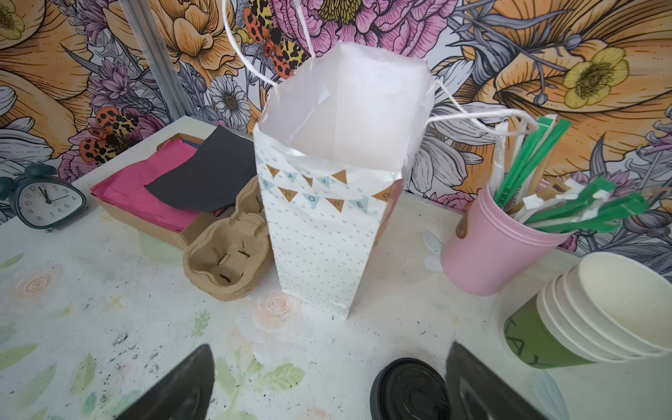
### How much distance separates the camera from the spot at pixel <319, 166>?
15.7 cm

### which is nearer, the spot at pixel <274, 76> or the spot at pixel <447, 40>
the spot at pixel <447, 40>

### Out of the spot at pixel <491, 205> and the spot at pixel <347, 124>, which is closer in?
the spot at pixel <491, 205>

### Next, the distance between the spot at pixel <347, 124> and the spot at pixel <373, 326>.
28.9 cm

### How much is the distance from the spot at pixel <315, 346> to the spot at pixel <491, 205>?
29.1 cm

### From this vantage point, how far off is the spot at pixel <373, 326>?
35.0 cm

